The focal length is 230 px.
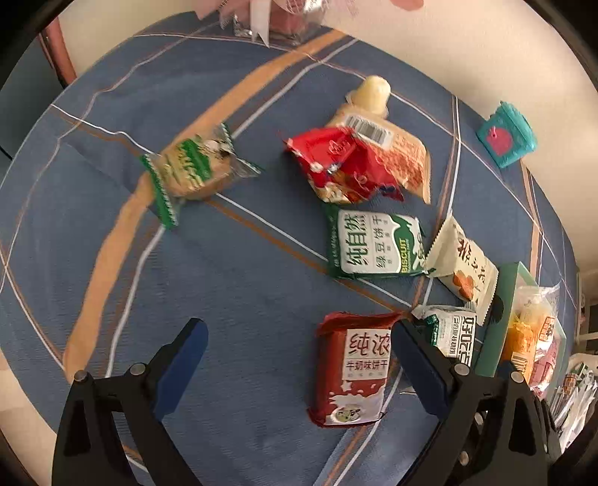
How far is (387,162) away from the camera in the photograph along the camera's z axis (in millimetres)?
158

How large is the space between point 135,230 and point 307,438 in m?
0.191

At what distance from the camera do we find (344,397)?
0.114 metres

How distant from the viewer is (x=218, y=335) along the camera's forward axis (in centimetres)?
13.2

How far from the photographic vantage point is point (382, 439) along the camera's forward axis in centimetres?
12.9

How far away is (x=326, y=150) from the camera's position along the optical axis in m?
0.118

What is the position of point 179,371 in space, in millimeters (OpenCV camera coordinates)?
(-46, 44, 72)

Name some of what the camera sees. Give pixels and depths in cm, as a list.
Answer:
- dark red biscuit pack (351, 369): 11.9 cm

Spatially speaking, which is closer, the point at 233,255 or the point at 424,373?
the point at 424,373

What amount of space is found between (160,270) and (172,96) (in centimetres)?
18.1

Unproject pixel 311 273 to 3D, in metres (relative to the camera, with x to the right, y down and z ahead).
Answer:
(0.009, 0.011, 0.151)

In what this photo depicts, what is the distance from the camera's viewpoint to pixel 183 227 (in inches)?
5.64

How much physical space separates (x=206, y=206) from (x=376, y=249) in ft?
0.385

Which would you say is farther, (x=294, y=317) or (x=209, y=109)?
(x=209, y=109)

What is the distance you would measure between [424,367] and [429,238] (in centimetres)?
13.1

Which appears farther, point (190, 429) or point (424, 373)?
point (190, 429)

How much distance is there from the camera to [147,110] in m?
0.159

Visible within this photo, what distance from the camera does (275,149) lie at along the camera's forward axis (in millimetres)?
168
